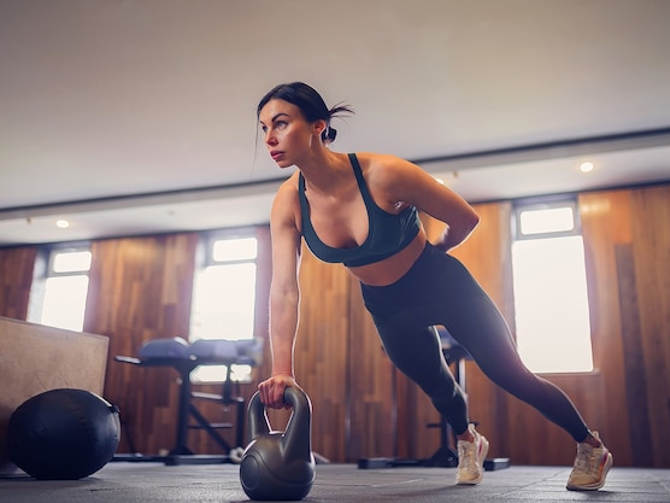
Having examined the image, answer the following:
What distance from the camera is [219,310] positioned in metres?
7.06

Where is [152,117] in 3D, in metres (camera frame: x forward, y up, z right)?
(5.00, 0.99, -1.35)

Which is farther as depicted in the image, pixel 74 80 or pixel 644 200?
pixel 644 200

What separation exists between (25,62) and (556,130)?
3762 millimetres

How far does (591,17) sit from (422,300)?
8.40ft

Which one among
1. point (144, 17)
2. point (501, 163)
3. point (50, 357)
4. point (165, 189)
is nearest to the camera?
point (50, 357)

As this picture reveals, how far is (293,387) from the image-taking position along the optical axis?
1.45 metres

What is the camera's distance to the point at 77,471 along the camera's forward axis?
7.78 ft

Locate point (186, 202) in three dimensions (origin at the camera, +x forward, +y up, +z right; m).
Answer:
(6.41, 0.47, -1.42)

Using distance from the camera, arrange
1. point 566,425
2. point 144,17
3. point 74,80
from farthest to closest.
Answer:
point 74,80
point 144,17
point 566,425

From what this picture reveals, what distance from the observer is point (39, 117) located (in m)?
5.01

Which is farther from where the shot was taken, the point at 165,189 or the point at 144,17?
the point at 165,189

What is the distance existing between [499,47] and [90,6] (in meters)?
2.35

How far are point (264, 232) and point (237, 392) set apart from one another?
174 cm

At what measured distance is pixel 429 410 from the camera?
5860mm

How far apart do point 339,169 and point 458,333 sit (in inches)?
24.0

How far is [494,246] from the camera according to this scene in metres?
6.10

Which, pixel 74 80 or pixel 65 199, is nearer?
pixel 74 80

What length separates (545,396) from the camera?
1.96m

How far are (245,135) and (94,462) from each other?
3341 millimetres

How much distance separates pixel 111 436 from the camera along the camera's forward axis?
2507mm

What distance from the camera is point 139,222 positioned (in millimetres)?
7050

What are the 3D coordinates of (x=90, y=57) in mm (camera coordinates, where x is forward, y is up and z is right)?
(4191, 1204, -1514)
